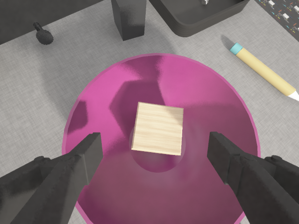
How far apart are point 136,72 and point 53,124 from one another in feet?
0.401

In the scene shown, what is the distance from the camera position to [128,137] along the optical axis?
0.182m

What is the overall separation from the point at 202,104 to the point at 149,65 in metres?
0.080

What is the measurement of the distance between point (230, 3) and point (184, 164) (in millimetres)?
292

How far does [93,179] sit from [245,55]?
0.265 meters

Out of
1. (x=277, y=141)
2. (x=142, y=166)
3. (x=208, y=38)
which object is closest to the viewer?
(x=142, y=166)

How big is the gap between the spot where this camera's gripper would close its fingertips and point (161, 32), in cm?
19.6

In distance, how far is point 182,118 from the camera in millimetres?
144

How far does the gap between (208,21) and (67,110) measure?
24.9 centimetres

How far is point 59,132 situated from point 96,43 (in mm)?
139

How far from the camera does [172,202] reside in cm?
15.3

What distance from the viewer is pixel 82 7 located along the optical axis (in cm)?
50.0

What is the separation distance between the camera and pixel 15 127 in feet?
0.580

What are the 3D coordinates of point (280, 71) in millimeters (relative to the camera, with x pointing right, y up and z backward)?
(214, 66, -236)

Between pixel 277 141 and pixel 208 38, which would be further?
pixel 208 38

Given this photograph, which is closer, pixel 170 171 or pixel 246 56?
pixel 170 171

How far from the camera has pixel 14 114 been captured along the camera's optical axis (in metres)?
0.181

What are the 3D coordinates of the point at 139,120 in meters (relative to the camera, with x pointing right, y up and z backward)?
(-0.010, -0.008, -0.140)

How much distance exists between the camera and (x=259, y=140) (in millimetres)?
201

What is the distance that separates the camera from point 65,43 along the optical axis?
0.214m

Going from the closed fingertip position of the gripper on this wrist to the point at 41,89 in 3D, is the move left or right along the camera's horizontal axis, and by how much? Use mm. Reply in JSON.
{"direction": "left", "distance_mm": 147}

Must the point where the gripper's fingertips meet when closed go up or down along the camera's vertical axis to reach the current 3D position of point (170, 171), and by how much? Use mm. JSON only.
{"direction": "down", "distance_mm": 45}

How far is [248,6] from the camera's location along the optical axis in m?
0.269

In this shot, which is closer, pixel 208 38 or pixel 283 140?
pixel 283 140

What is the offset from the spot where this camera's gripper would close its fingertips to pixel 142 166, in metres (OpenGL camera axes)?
(-0.013, -0.039, -0.054)

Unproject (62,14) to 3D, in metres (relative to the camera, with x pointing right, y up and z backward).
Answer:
(-0.287, 0.324, -0.480)

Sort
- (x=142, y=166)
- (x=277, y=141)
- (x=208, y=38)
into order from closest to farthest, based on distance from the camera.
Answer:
(x=142, y=166) < (x=277, y=141) < (x=208, y=38)
